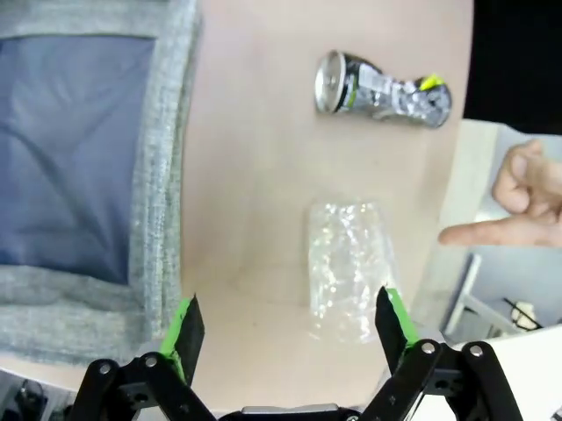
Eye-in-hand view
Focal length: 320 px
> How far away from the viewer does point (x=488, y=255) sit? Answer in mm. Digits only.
1358
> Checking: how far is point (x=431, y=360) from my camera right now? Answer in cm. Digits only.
8.5
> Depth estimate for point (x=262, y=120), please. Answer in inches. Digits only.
10.0
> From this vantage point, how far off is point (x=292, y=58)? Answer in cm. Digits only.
24.6
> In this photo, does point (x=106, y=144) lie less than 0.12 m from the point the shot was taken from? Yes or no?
No
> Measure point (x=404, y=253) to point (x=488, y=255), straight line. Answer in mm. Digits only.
1388
